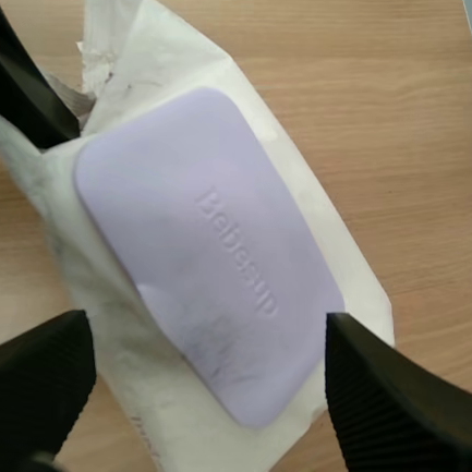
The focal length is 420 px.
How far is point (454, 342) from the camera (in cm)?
27.3
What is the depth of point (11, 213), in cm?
20.8
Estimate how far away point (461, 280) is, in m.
0.28
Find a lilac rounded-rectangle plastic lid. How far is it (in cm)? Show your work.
Location: (182, 191)
Edges: (137, 118), (301, 385)
Size in pixels = sqrt((301 - 137)**2 + (385 - 118)**2) = 313 px
Actual size ~ 10.9 cm
Depth = focal length * actual size / size in pixels = 420 * 10.9 / 313 = 14.6 cm
